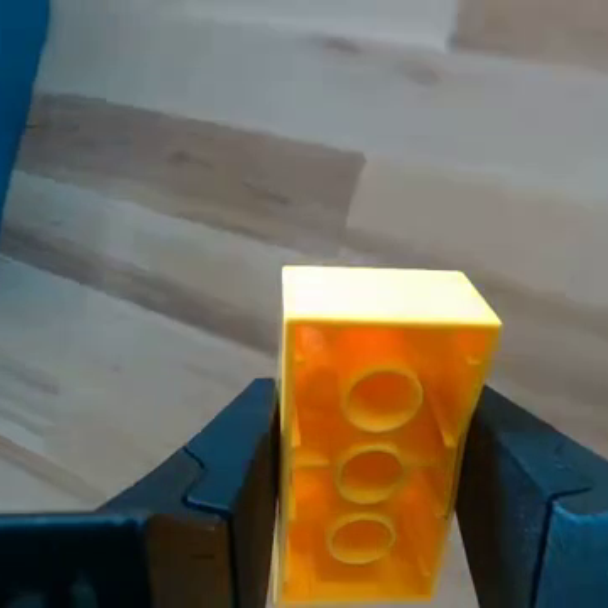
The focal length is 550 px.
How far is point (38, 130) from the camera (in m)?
0.28
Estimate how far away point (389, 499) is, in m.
0.09
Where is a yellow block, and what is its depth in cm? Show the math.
Position in the image: (390, 330)
Opposite edges: (282, 434), (463, 438)
Size in pixels = √((463 - 282)² + (438 - 434)²) = 181 px
True size ≈ 2.8 cm
Distance from the camera = focal length · true size / size in pixels = 550 · 2.8 / 181 = 8.5 cm
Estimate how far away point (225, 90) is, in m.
0.24
